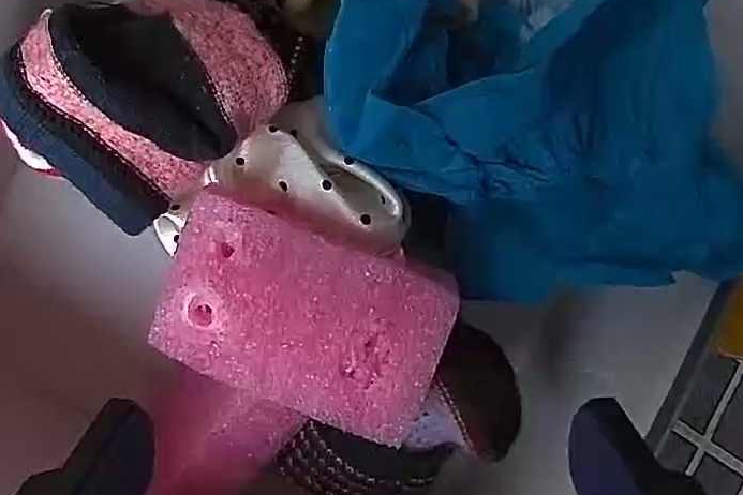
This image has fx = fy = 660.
[request] Is the right half of the image free of the part of the bright blue cloth at (576,161)?
[reply] no
[request] To centre the bright blue cloth at (576,161) in the photo, should the bright blue cloth at (576,161) be slid right or left, as seen from the camera?
[reply] left
